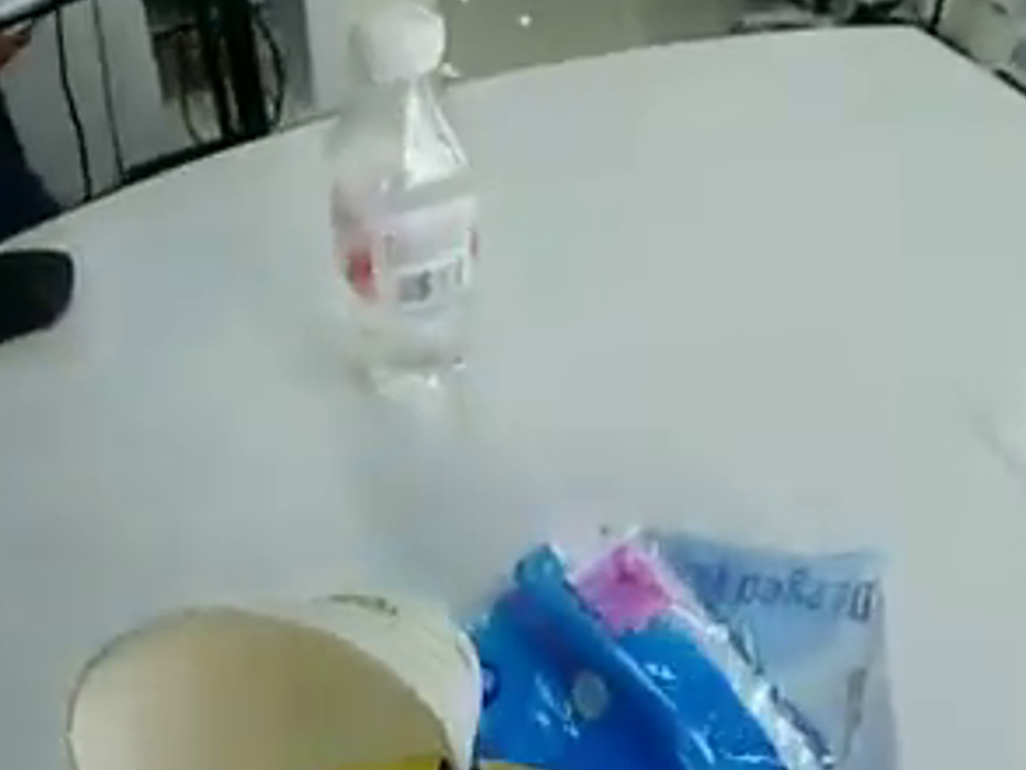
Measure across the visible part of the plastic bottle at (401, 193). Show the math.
True size ≈ 5.2 cm
Edge pixels: (335, 196), (475, 191)
Size in pixels = √((475 - 335)² + (196 - 191)²) = 140 px
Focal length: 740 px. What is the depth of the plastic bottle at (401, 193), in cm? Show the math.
Depth = focal length × true size / size in pixels = 740 × 5.2 / 140 = 27.5 cm
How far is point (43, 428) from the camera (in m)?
0.34
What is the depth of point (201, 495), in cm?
31.4
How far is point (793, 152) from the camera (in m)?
0.50
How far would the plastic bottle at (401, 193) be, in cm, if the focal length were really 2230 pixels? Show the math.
Depth = focal length × true size / size in pixels = 2230 × 5.2 / 140 = 82.8 cm
